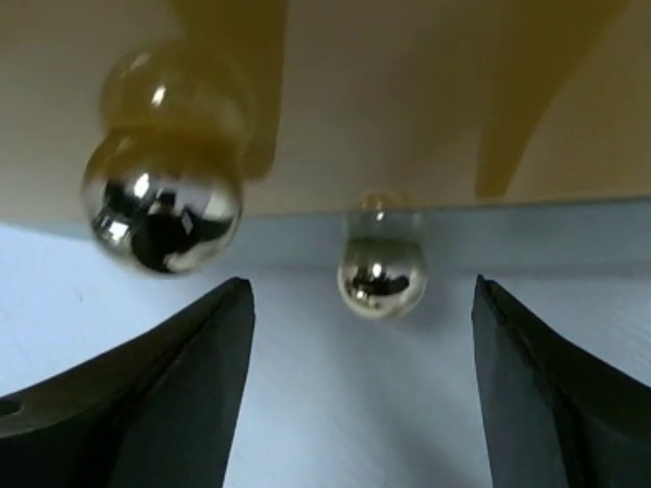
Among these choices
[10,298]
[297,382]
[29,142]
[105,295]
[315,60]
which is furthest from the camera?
[10,298]

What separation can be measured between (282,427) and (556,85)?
7.11 inches

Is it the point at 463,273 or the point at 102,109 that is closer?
the point at 102,109

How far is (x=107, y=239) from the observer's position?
9.5 cm

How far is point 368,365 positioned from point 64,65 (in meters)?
0.155

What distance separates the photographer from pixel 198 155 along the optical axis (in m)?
0.093

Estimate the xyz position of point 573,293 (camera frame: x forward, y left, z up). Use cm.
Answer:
(19.5, -7.6, -1.5)

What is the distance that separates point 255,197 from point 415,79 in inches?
2.44

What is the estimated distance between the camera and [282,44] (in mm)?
83

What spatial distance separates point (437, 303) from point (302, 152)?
115 mm

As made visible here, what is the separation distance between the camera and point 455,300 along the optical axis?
21.3 cm

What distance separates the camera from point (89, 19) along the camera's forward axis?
8.3 centimetres

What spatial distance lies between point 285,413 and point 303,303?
3.9 centimetres

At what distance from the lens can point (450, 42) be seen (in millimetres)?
78

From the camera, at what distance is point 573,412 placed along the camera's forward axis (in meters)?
0.076

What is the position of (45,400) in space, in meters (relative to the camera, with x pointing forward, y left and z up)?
(0.084, 0.034, -0.019)

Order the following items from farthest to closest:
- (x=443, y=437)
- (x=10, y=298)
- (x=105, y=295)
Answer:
(x=10, y=298)
(x=105, y=295)
(x=443, y=437)

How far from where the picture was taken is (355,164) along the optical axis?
0.118m

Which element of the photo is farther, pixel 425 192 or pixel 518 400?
pixel 425 192

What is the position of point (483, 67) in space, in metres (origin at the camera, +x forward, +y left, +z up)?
(0.082, -0.020, 0.023)

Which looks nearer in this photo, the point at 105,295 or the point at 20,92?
the point at 20,92

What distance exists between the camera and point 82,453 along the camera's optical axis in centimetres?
7.0

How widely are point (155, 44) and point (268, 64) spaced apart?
0.048 ft
